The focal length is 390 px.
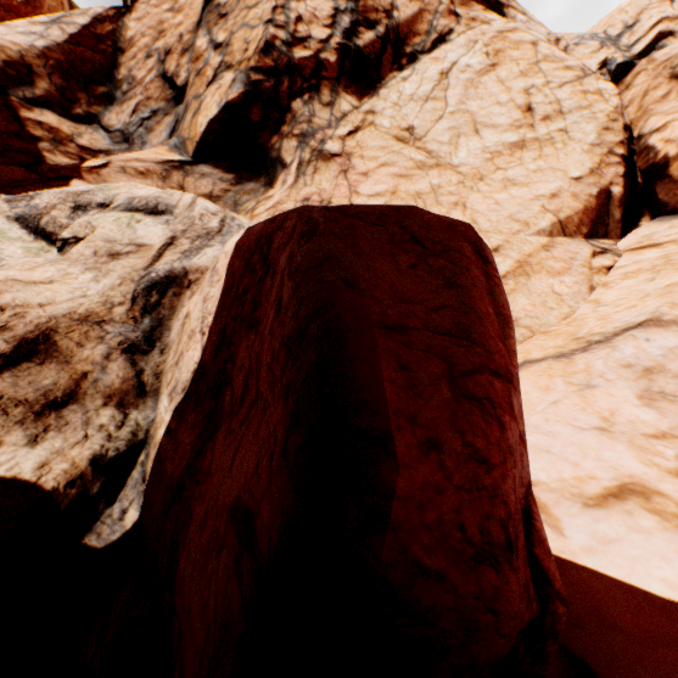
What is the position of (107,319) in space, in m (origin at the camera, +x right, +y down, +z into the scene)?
(-2.53, -0.22, 4.41)

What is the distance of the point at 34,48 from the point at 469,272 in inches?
889

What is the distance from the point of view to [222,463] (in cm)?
234

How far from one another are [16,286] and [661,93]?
2098 cm

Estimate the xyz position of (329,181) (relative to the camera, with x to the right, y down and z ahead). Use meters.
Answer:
(-0.30, -5.23, 12.79)

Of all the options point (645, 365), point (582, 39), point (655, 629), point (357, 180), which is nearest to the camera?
point (655, 629)

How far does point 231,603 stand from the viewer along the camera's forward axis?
5.14ft

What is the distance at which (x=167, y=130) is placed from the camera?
53.9ft

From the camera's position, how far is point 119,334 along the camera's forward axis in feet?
14.4

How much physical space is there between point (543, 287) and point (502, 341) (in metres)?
8.61

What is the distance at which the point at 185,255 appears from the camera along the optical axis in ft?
16.2

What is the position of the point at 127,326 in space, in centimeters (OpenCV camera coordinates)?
(-233, -14, 443)

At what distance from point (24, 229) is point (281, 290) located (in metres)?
8.00

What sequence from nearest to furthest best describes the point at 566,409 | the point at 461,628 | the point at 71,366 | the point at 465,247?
the point at 461,628 → the point at 465,247 → the point at 71,366 → the point at 566,409

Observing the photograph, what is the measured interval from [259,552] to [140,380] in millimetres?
3512

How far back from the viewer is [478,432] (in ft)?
5.38

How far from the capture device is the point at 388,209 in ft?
8.37

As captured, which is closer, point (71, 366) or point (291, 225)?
point (291, 225)

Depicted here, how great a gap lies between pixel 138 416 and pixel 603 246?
1257cm

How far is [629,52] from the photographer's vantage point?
56.4 ft

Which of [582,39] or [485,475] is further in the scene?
[582,39]

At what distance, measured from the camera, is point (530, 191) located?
38.3 ft
